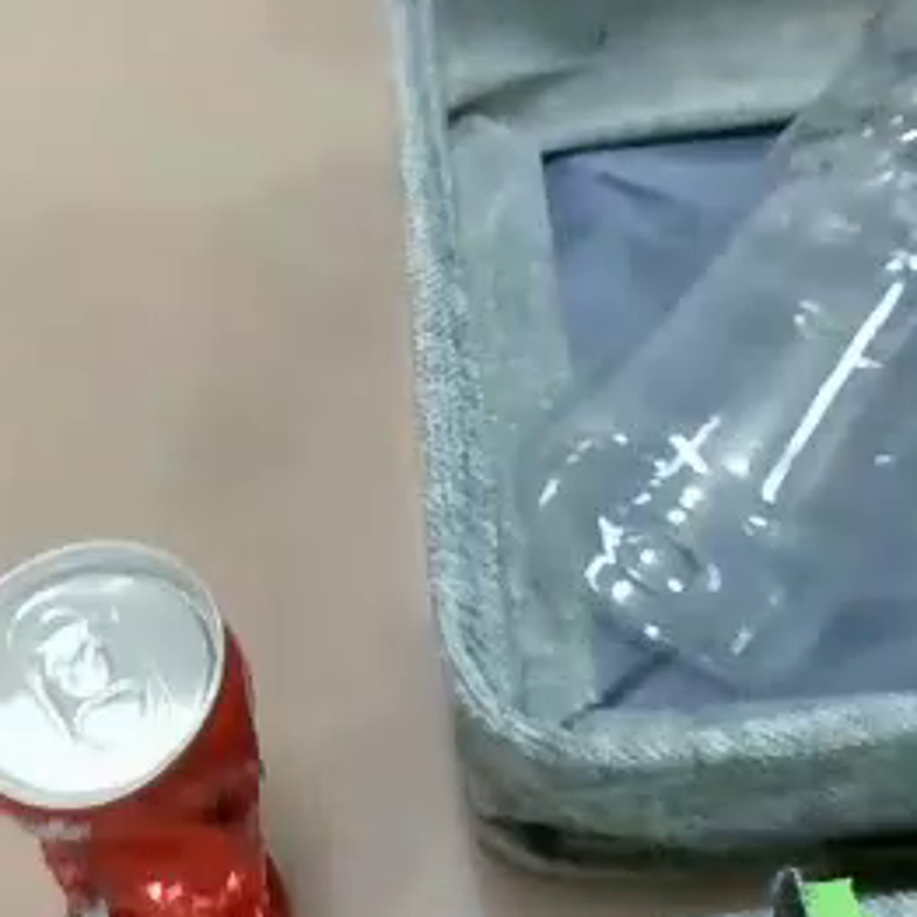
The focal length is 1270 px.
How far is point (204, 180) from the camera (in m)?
0.452
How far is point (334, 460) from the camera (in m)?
0.377
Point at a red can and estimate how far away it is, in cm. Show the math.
Pixel: (96, 670)
Opposite edges: (30, 829), (252, 717)
Span in pixels = √((252 - 30)² + (829 - 717)²) = 249 px
Physical span ≈ 4.3 cm
Depth = focal length × physical span / span in pixels = 1270 × 4.3 / 249 = 21.9 cm
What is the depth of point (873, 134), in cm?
32.5
